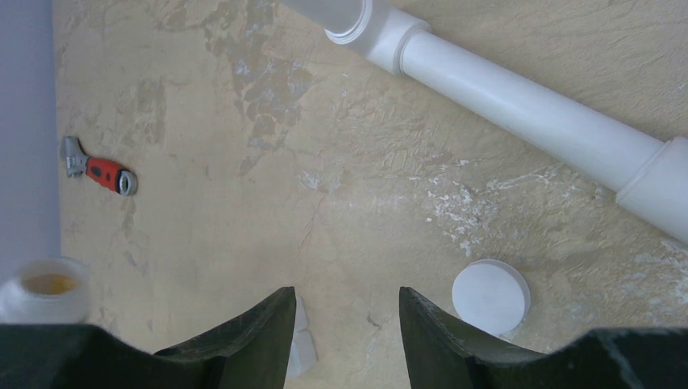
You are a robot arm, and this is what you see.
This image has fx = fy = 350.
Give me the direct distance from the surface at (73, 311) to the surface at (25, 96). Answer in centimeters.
Roughly 60.5 centimeters in a straight line.
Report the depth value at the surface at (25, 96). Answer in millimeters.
Approximately 613 millimeters.
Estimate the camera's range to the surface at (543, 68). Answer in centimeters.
It's about 18.1 centimeters away.
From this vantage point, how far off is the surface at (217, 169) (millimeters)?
Roughly 349 millimeters.
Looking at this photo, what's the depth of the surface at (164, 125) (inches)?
16.1 inches, roughly.
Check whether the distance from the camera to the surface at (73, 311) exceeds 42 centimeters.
no
